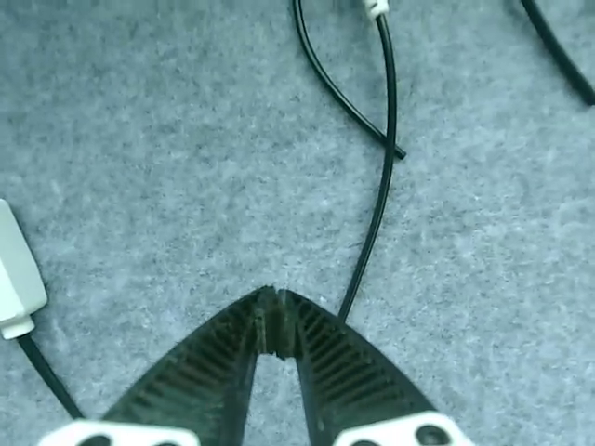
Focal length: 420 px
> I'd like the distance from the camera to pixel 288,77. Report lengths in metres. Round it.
0.17 metres
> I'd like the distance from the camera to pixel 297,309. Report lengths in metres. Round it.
0.12 metres
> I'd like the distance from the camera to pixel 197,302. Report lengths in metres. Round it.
0.18 metres
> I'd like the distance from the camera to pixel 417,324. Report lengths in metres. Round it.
0.17 metres
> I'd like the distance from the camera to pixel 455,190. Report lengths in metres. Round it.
0.17 metres
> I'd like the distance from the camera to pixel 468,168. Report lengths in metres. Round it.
0.17 metres
